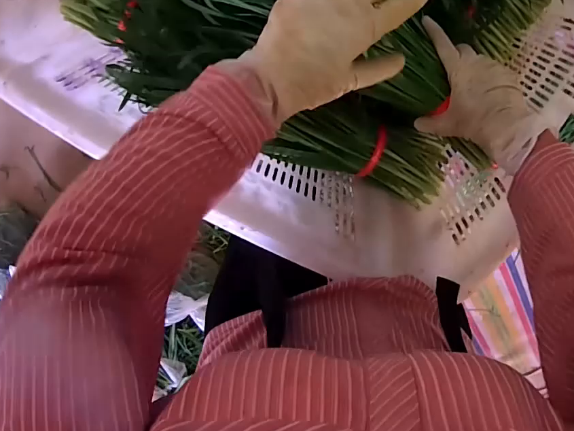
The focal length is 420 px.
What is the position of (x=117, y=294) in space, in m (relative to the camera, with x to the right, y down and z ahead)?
(-0.110, 0.051, 0.248)

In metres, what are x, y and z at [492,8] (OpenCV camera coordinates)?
(0.258, -0.270, 0.445)

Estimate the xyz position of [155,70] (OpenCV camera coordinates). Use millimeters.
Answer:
(-159, -163, 450)

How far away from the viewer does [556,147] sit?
30.9 centimetres

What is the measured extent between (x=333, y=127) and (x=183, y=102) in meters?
0.272

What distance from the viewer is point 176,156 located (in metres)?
0.260

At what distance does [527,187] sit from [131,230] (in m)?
0.327

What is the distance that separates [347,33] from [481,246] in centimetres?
29.2

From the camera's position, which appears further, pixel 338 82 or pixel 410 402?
pixel 338 82

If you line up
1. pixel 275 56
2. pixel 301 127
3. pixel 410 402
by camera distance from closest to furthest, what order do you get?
pixel 410 402, pixel 275 56, pixel 301 127

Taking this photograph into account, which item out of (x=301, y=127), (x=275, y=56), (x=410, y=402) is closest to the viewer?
(x=410, y=402)

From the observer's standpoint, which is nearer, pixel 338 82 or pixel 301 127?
pixel 338 82

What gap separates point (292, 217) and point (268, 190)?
0.139 feet

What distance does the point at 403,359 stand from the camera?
244mm

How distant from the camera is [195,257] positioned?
4.171 feet

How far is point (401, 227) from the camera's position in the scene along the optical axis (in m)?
0.549

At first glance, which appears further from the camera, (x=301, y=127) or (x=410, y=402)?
(x=301, y=127)

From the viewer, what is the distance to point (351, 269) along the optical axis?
0.443m

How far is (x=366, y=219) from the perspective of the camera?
21.02 inches

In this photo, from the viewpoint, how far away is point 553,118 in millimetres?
382

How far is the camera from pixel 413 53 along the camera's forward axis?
1.269 feet

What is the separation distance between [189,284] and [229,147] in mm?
1011

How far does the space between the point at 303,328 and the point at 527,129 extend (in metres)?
0.284
